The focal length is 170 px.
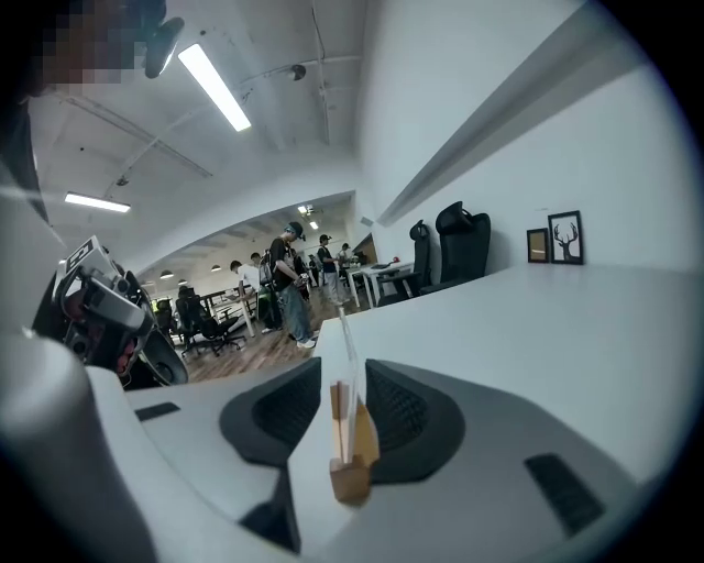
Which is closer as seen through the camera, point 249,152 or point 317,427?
point 317,427

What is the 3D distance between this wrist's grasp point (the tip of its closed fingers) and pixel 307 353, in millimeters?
2048

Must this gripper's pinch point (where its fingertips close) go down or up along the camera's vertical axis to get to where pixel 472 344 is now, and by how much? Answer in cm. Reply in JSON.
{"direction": "down", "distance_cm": 6.0}

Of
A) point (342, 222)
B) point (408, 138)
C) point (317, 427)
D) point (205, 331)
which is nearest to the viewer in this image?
point (317, 427)

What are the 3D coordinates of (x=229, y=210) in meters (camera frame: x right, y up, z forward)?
(-2.266, 1.359, 2.648)

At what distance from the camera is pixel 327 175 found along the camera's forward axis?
8.758 feet

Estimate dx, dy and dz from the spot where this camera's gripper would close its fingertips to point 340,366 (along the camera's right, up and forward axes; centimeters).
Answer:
(-0.8, -11.2, 19.5)

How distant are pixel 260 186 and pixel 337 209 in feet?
7.72

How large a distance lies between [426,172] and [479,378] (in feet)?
4.64

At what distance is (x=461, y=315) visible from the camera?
1.194ft

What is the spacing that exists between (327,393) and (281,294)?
1942mm

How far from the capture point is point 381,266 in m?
2.18

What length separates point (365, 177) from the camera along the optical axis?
2525 millimetres

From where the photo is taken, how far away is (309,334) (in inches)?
87.27

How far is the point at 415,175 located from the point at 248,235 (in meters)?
4.82

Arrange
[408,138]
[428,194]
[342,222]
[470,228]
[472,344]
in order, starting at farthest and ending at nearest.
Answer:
[342,222], [428,194], [408,138], [470,228], [472,344]

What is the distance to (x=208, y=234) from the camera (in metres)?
2.67

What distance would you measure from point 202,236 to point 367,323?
3.85 m

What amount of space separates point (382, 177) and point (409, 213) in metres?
0.59

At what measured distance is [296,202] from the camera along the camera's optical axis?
2.71 m

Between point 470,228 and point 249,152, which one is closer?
point 470,228

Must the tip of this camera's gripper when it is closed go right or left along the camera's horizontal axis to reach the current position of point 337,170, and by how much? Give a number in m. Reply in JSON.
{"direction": "left", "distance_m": 0.191}

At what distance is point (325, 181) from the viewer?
2684mm

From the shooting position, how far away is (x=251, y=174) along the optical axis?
2575 mm

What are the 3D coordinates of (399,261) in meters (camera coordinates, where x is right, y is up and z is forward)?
(0.809, 0.321, 2.536)

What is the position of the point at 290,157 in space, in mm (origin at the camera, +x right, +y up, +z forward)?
(-1058, 2295, 2581)

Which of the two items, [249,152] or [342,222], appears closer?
[249,152]
